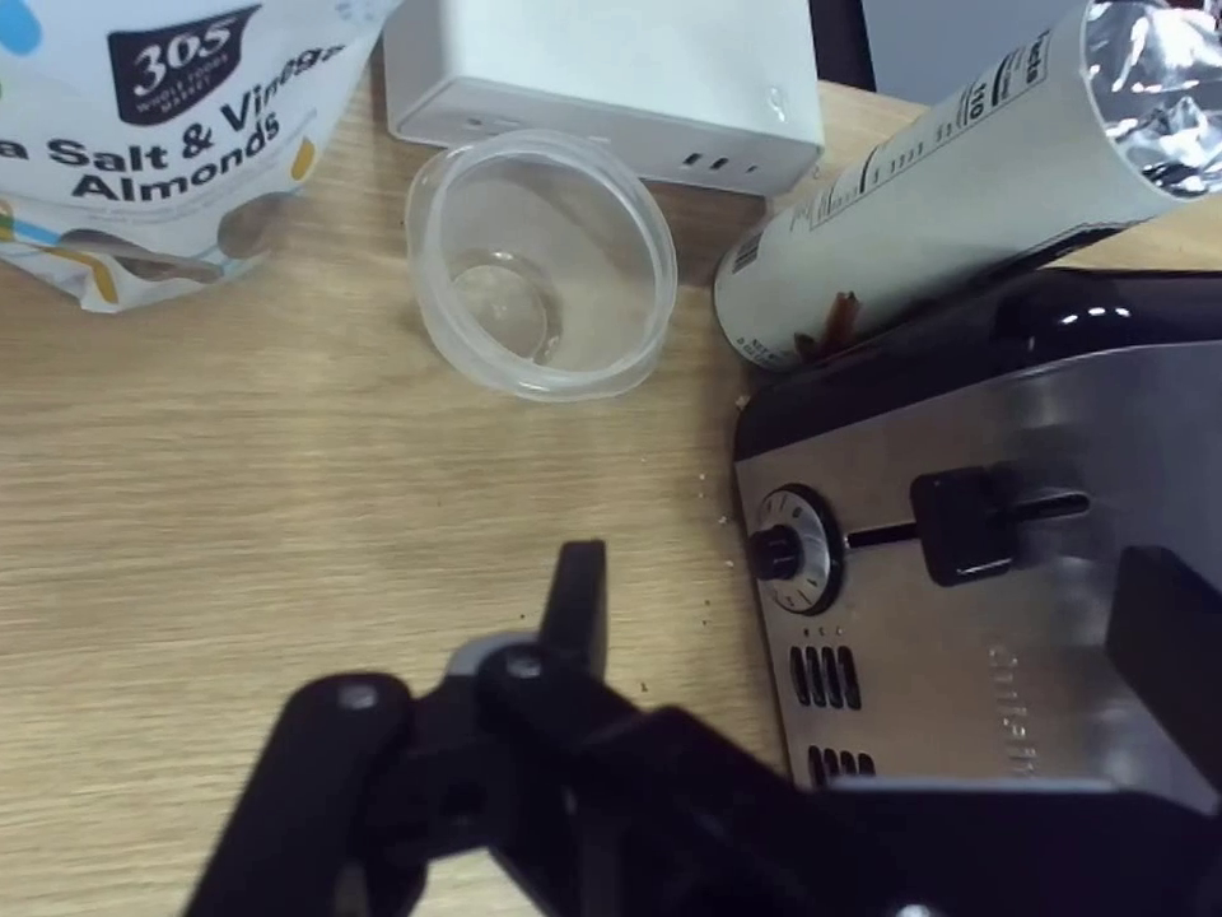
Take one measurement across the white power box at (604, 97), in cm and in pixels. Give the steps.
Actual span ≈ 17.7 cm
Opposite edges: (386, 97), (817, 97)
Span in the image = 817 - 386 = 431 px
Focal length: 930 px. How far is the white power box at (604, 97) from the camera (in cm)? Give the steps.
Depth = focal length · actual span / span in the image = 930 · 17.7 / 431 = 38.2 cm
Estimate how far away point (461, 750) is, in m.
0.111
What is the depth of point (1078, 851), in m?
0.088
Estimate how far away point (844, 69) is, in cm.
187.7
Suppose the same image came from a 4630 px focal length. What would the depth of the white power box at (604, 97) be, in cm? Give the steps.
Depth = focal length · actual span / span in the image = 4630 · 17.7 / 431 = 190.1 cm
